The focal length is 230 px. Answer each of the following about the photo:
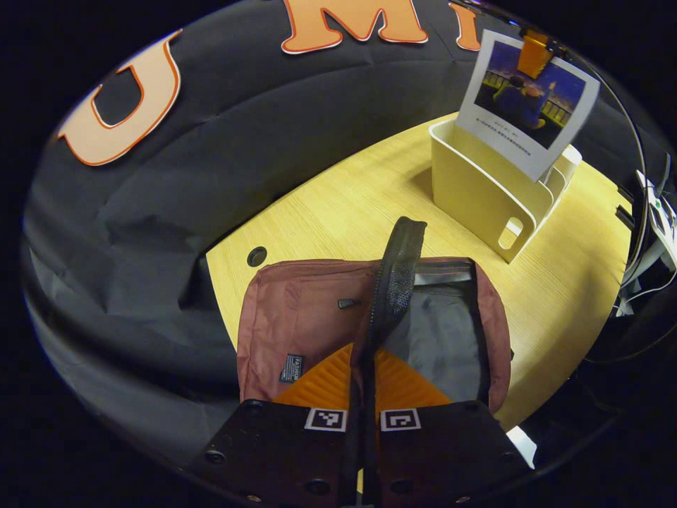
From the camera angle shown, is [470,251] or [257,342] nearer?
[257,342]

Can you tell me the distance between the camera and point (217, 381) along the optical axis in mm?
456

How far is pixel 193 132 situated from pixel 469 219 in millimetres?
547

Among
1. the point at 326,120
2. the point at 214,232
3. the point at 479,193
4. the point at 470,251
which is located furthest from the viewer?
the point at 214,232

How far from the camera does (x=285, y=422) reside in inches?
2.24

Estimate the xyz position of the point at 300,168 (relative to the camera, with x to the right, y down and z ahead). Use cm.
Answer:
(-9.7, -24.1, 52.4)

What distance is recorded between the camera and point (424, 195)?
0.456m

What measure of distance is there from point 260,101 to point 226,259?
0.428 meters

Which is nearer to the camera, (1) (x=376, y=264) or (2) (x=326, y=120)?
(1) (x=376, y=264)

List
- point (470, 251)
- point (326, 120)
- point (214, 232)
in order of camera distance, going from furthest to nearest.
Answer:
point (214, 232), point (326, 120), point (470, 251)

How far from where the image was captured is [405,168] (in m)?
0.514

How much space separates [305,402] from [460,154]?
0.364m

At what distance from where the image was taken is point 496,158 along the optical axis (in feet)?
0.925

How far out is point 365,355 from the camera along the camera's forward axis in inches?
4.80

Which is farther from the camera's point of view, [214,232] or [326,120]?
[214,232]

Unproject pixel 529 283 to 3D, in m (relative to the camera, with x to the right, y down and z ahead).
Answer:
(0.340, 0.058, 0.295)

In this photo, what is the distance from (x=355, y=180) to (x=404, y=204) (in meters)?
0.154

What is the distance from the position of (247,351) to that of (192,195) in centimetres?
37.8

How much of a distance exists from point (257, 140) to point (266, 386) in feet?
1.616

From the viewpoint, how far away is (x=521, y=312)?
277 millimetres

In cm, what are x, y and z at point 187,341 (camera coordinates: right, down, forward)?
(-39.3, 24.6, 44.1)

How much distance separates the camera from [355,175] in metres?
0.549

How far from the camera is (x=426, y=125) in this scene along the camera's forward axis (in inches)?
23.37
